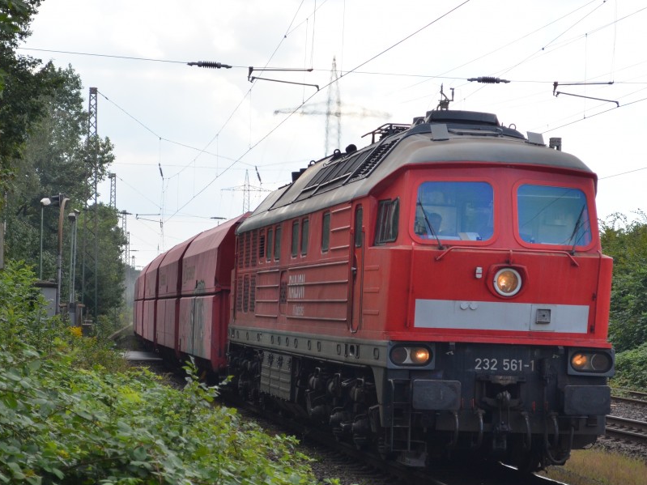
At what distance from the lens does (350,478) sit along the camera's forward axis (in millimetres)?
11120

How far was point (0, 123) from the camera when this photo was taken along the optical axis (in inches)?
952

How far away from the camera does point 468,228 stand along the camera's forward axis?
10.4 m

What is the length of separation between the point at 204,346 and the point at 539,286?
11669 mm

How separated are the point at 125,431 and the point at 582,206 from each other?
6380mm

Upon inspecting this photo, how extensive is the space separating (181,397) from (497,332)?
377cm

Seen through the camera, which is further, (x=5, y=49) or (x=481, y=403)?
(x=5, y=49)

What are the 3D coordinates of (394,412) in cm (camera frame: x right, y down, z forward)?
(75, 179, 1021)

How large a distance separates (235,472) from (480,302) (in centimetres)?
412

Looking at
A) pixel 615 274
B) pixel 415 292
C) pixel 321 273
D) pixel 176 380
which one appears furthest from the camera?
pixel 615 274

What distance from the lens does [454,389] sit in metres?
9.82

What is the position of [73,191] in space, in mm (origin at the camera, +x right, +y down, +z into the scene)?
(-18371, -3747, 71723)

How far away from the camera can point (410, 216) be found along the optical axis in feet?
33.7

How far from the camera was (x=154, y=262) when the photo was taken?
34.7 m

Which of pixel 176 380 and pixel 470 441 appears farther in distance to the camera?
pixel 176 380

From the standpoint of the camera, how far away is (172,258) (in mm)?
28695

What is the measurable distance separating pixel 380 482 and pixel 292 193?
19.3 ft

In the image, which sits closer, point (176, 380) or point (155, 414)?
point (155, 414)

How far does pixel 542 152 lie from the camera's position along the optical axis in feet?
35.3

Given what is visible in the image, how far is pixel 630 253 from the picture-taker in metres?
32.1

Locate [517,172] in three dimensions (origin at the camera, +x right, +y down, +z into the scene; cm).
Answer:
(213, -77, 1059)

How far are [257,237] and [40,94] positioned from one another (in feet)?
38.1

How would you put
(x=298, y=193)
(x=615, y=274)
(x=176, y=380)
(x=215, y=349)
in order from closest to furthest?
1. (x=298, y=193)
2. (x=215, y=349)
3. (x=176, y=380)
4. (x=615, y=274)
